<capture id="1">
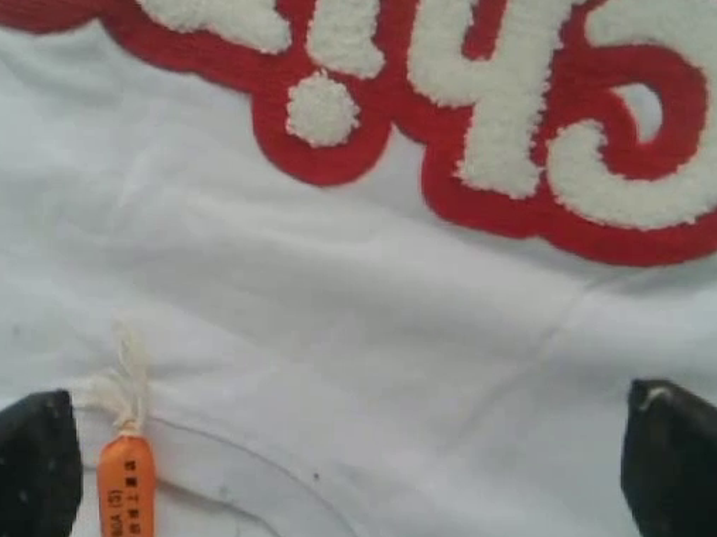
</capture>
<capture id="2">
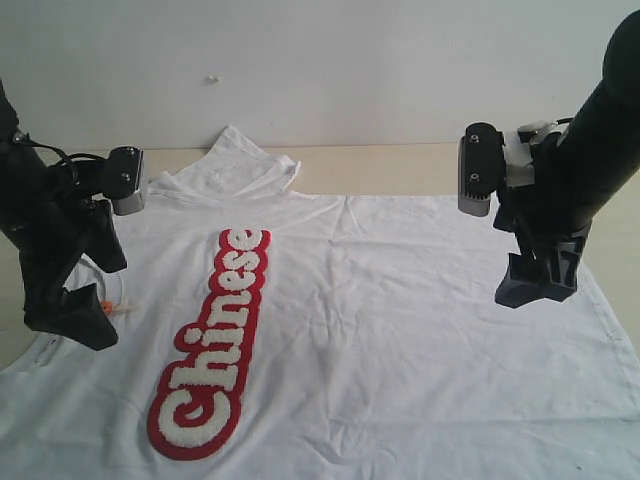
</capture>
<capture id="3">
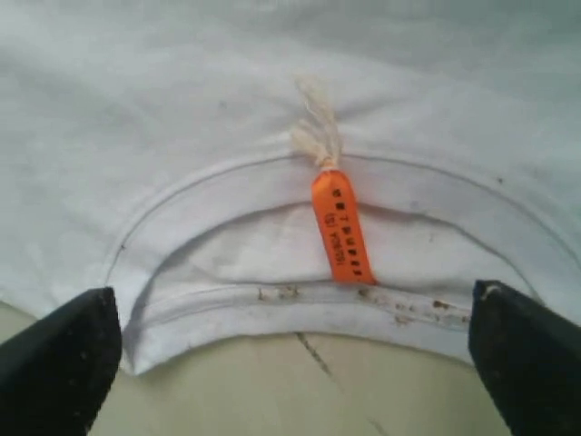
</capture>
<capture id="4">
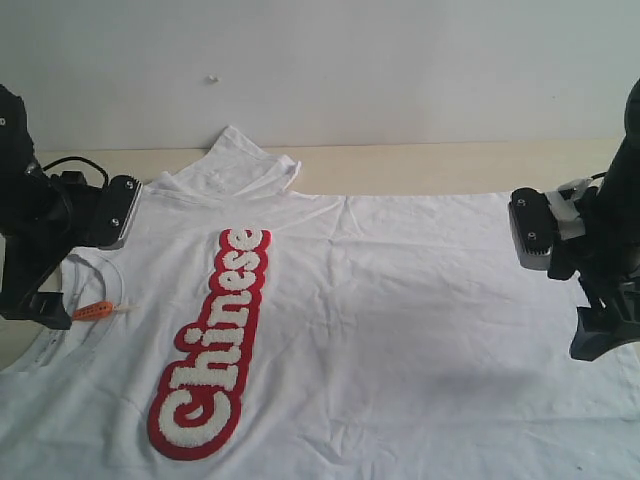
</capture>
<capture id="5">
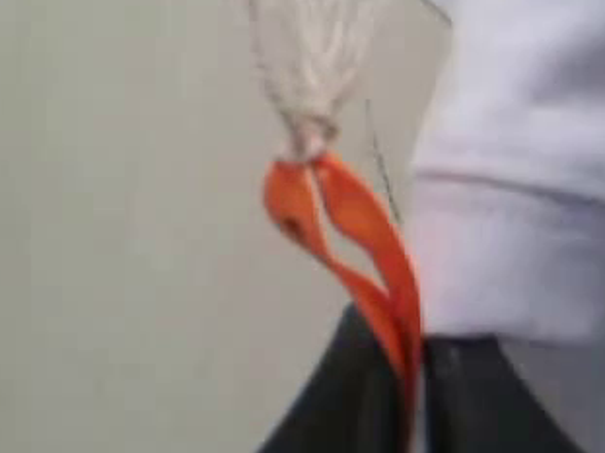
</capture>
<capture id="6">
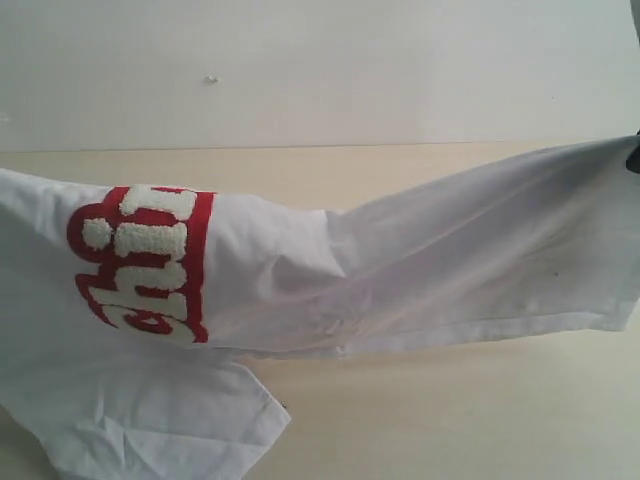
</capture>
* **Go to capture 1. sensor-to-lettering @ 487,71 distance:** 7 inches.
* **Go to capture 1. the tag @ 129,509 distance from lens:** 7 inches.
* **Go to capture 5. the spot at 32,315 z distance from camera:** 21 inches.
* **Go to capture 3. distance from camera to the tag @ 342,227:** 6 inches.
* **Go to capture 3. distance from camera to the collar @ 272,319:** 7 inches.
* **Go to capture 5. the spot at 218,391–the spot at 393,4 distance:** 8 inches.
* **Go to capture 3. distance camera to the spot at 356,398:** 7 inches.
